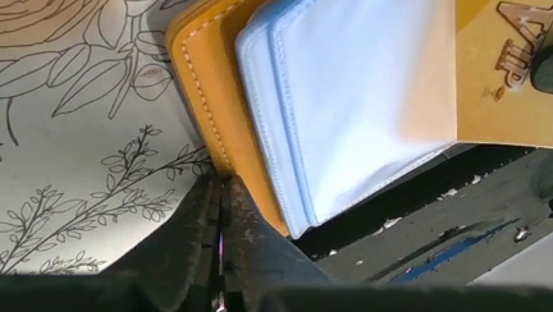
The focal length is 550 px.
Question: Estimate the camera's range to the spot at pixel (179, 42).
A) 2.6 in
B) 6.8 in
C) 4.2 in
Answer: C) 4.2 in

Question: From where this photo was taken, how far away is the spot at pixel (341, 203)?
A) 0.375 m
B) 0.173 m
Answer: B) 0.173 m

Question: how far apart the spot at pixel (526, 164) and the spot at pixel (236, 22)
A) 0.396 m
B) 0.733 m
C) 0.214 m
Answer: C) 0.214 m

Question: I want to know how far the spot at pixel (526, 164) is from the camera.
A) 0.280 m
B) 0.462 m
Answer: A) 0.280 m

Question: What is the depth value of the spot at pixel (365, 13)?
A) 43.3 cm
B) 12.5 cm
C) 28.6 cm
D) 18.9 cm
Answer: B) 12.5 cm

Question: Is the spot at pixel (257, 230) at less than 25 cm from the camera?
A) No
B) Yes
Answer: B) Yes

